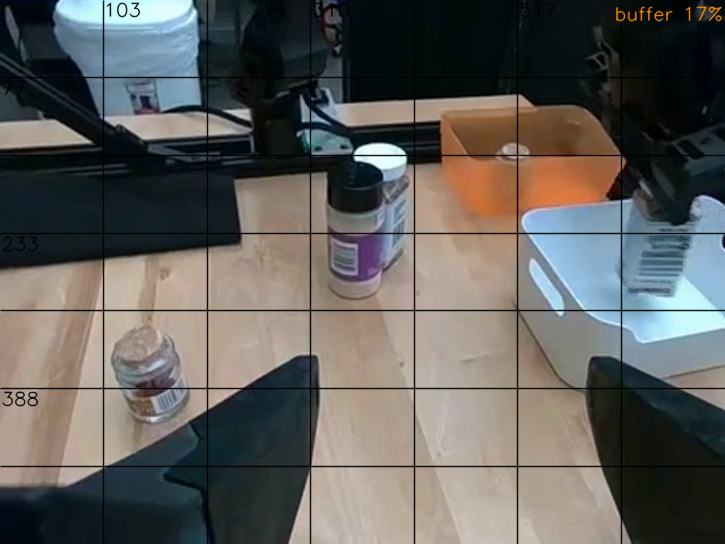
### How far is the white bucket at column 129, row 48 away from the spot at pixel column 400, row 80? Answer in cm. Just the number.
106.9

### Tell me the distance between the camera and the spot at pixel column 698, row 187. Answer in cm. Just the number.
30.8

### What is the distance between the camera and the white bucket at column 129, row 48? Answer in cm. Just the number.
191.7

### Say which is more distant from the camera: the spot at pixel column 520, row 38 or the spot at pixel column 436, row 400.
spot at pixel column 520, row 38

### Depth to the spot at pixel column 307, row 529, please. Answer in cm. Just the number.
32.8

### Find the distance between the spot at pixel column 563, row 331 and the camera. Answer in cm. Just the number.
39.5

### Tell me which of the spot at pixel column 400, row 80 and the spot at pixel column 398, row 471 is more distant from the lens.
spot at pixel column 400, row 80

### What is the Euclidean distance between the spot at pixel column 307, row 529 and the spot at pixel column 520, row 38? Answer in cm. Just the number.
120.0

